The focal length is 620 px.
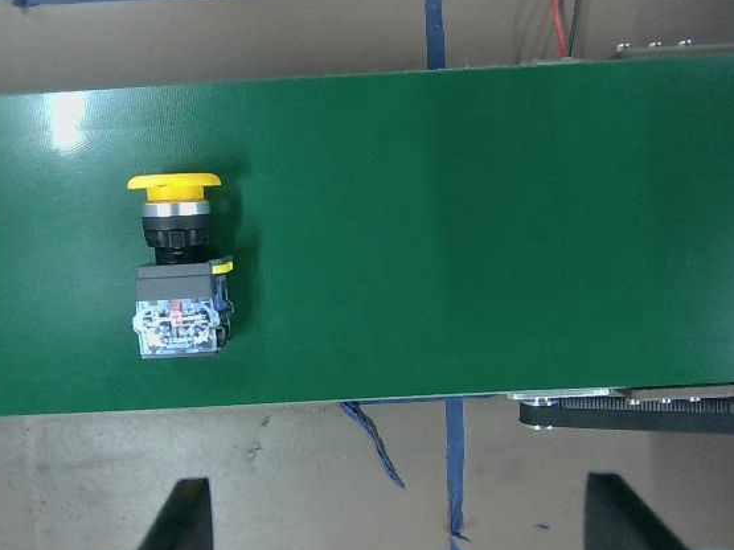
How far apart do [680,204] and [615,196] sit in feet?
0.099

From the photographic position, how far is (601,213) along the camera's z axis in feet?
0.940

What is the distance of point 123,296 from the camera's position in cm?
28.5

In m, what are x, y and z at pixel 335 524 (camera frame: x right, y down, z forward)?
(-0.019, 0.148, 0.366)

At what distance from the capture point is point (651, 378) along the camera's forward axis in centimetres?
28.9

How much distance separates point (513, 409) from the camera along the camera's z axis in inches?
14.31

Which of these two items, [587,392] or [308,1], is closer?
[587,392]

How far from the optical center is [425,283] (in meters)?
0.287

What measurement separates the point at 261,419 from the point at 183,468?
55mm

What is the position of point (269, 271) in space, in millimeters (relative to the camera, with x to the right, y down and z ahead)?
(-46, -2, 285)

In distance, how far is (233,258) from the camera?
28.5 centimetres

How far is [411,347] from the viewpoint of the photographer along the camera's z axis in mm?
288

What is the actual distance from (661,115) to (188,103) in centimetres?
21.6

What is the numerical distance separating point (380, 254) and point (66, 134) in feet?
0.510

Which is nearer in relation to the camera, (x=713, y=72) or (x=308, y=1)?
(x=713, y=72)

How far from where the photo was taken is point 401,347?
0.288 metres

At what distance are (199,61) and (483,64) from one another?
0.162 metres

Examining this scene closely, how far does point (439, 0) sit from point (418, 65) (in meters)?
0.038

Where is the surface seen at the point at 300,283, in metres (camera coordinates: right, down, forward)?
(-0.031, 0.004, 0.286)

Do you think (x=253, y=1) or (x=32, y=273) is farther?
(x=253, y=1)

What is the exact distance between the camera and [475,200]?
28.5 cm
